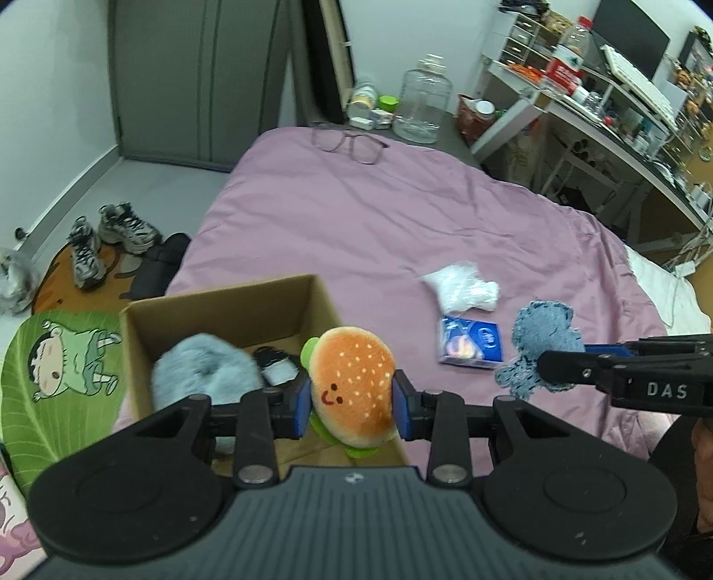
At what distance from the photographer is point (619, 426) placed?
1.008ft

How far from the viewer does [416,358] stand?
13.56 inches

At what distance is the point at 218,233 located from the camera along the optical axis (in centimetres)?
38.5

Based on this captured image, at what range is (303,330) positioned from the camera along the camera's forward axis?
12.03 inches

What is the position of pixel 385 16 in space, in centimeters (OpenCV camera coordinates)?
(10.3, -88.1, 76.1)

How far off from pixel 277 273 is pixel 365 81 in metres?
0.918

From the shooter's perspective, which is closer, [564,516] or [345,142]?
[564,516]

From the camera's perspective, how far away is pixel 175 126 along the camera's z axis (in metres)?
1.092

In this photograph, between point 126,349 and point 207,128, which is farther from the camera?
point 207,128

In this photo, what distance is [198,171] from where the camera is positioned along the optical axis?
1220 mm

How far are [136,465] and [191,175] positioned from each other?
4.639 ft

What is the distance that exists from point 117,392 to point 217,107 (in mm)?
1032

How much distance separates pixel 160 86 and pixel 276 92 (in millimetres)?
502

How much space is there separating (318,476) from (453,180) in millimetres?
618

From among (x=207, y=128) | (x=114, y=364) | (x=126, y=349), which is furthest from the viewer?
(x=207, y=128)

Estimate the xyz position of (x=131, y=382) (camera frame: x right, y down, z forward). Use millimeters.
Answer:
(-139, 53, 170)

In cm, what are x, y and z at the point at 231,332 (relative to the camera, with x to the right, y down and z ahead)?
(-10.3, 3.0, 27.0)

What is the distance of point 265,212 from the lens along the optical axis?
0.426m

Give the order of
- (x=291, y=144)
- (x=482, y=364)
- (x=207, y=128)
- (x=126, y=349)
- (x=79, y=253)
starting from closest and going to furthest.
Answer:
(x=126, y=349)
(x=482, y=364)
(x=291, y=144)
(x=79, y=253)
(x=207, y=128)

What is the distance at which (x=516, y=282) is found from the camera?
17.74 inches

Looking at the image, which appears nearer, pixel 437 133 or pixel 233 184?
pixel 233 184

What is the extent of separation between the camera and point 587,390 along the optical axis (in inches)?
13.60

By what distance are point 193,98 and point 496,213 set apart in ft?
3.793
